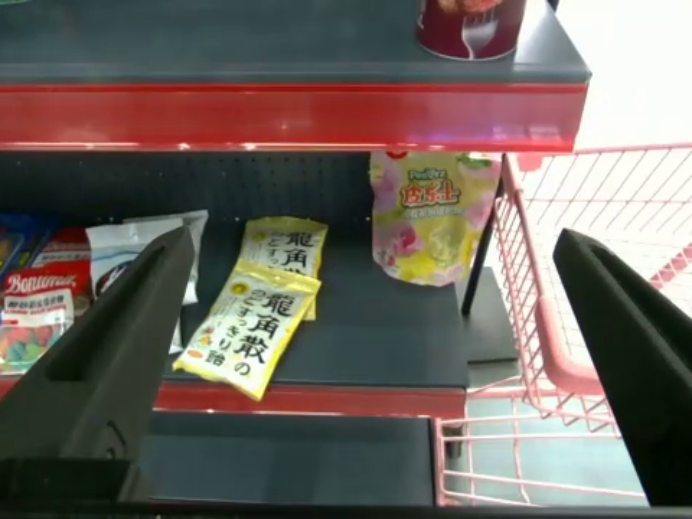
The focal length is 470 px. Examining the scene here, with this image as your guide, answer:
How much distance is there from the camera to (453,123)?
0.950ft

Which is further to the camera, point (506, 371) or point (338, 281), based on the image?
point (506, 371)

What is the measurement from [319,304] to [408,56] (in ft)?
1.449

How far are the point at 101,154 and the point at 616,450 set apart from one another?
1.166 meters

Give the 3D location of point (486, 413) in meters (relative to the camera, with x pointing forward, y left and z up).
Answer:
(1.105, -0.324, -0.356)

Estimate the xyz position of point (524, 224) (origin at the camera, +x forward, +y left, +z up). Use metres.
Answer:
(0.498, -0.184, 0.036)

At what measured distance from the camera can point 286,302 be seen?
0.659m

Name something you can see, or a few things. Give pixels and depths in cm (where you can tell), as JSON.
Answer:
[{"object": "pink wire cart", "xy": [684, 274]}, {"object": "hanging pastel bag", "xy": [431, 216], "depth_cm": 65.0}, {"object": "yellow bag", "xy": [261, 312], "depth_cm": 64.7}]

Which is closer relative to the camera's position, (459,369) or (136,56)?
(136,56)

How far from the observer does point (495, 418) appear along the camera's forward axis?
3.419 feet

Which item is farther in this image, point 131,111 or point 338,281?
point 338,281

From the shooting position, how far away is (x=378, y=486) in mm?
892

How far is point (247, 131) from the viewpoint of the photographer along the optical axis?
0.293m

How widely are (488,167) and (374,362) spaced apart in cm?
29.4

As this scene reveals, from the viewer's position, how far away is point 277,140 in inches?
11.60

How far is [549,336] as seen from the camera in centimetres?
38.4

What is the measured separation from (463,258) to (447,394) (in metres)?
0.190

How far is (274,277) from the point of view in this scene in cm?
69.2
